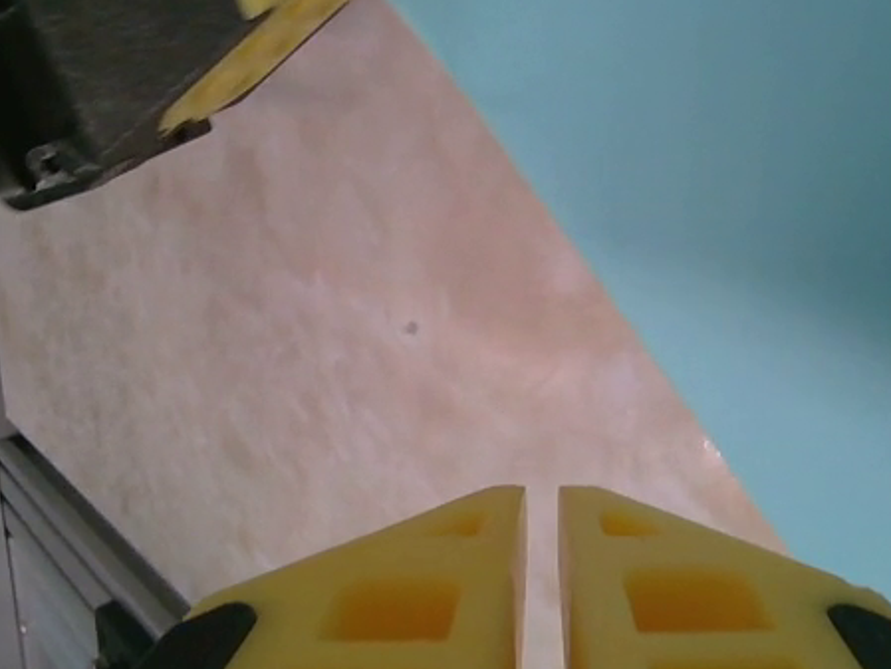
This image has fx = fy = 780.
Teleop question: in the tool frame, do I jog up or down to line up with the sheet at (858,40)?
Up.

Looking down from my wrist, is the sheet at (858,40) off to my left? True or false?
false

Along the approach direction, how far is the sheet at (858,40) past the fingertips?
Roughly 0.052 m.

